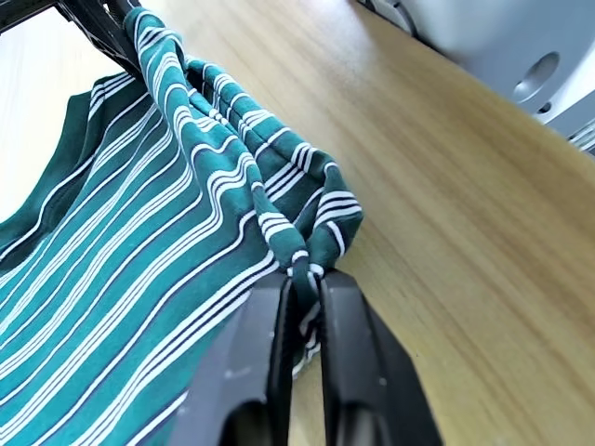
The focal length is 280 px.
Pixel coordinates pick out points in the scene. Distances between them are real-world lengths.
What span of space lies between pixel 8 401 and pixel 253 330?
6.25 inches

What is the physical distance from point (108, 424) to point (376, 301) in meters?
0.111

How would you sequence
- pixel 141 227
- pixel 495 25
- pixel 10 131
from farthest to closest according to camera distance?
pixel 10 131, pixel 141 227, pixel 495 25

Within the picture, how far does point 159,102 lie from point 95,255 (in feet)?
0.283

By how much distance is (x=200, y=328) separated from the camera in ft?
0.338

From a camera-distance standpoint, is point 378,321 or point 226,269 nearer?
point 378,321

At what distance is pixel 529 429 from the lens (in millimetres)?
63

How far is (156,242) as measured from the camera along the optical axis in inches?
5.17

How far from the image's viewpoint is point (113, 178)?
0.171 m

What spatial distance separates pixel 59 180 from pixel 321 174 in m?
0.188

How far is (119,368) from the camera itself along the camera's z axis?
4.49 inches

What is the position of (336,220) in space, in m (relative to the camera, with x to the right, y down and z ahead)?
(0.011, -0.007, 0.090)

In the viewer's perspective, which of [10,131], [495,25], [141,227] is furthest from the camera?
[10,131]

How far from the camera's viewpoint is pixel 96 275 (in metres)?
0.143

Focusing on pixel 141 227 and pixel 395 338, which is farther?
pixel 141 227

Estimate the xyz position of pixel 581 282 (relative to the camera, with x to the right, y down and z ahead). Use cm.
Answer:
(6.8, 1.0, 6.7)

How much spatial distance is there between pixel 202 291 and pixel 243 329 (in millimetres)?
49

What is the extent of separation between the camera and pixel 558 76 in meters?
0.129

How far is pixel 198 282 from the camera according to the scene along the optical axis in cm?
11.1

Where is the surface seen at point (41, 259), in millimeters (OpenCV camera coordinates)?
(-159, 11, 172)

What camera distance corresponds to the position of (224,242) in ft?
0.367

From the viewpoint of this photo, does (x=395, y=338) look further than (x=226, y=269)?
No

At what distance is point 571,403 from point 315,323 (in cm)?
6.2
